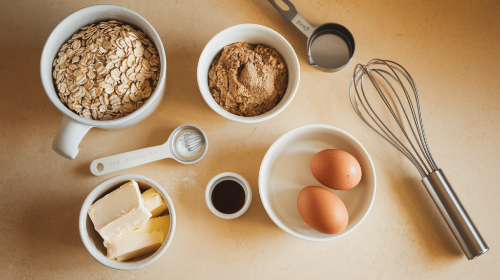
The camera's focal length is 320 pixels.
Which of the two, the pile of rolled oats or the small white bowl at (299,176), is further from the camera?
[1] the pile of rolled oats
[2] the small white bowl
[2] the small white bowl
How far off is the white mug from whoever took this picture?
[1] 0.414 meters
[2] 0.278 meters
[2] 0.278 meters
Check: the butter at (140,240) nearer than 0.21 meters to camera?
[1] No
[2] Yes
[1] No
does the wire whisk exceed 0.6 meters in distance from the camera
[1] Yes
[2] No
[2] No
